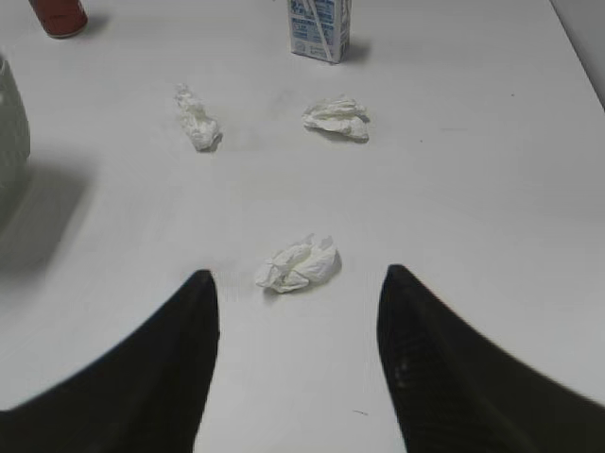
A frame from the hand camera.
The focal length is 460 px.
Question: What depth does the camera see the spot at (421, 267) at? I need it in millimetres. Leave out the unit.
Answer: 379

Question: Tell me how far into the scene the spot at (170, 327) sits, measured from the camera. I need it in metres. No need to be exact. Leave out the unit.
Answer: 0.09

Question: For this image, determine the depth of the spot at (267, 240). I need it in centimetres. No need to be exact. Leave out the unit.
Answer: 40

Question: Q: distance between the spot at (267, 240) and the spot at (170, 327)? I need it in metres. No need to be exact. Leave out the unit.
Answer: 0.32

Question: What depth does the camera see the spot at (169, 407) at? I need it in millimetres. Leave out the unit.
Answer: 80

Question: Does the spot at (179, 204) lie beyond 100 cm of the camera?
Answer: nope

